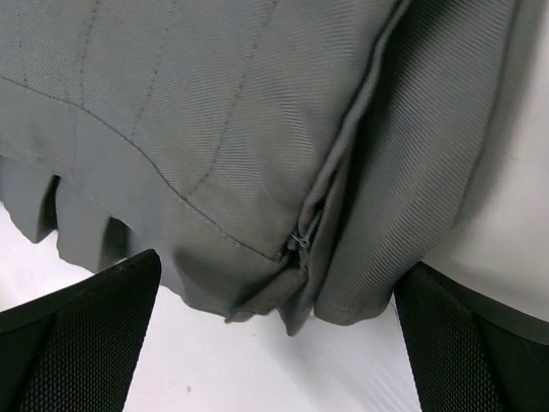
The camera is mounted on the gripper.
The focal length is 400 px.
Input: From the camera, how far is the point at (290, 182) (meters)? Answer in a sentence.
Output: The estimated depth of the point at (290, 182) from the camera is 0.133 meters.
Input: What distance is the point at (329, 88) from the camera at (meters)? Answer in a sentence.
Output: Looking through the camera, the point at (329, 88) is about 0.115 meters away.
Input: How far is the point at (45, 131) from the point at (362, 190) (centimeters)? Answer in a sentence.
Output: The estimated distance from the point at (362, 190) to the point at (45, 131) is 16.6 centimeters.
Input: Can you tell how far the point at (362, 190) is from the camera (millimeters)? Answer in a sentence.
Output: From the viewpoint of this photo, the point at (362, 190) is 130 millimeters away.
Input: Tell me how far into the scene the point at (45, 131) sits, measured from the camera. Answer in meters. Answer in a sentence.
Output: The distance from the camera to the point at (45, 131) is 0.204 meters.
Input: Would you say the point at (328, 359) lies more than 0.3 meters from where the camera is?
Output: No
